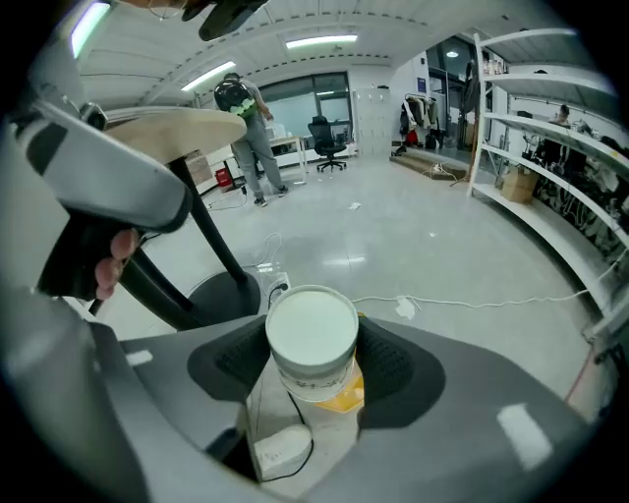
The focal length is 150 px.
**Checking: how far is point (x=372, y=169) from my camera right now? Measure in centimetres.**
251.0 cm.

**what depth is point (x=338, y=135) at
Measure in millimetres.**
Close to 3682 mm.

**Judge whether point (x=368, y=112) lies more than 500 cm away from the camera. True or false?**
False

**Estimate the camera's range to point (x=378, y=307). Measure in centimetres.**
The depth is 59.9 cm.

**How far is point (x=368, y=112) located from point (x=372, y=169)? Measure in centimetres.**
~181.8 cm

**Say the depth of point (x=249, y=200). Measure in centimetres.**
Estimated at 211.1 cm.

